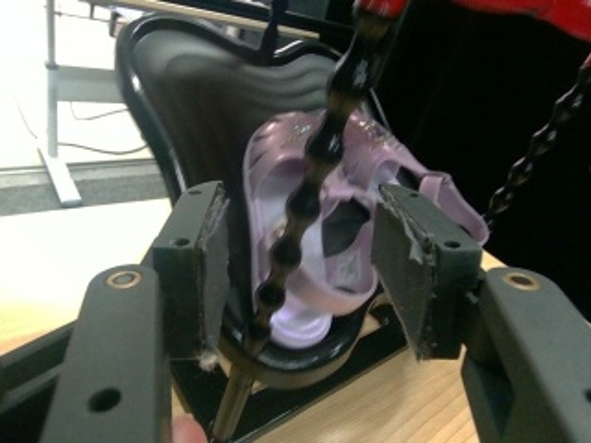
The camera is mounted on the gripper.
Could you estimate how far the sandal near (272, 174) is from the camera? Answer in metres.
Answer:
0.273 m
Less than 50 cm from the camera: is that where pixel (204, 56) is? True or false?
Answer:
true
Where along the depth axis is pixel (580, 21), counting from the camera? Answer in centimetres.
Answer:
22.2 cm
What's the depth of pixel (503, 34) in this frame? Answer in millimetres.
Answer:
1260 mm
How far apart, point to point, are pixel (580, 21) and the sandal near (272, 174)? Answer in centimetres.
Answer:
19.2 cm
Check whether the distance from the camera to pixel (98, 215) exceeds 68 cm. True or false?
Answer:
false
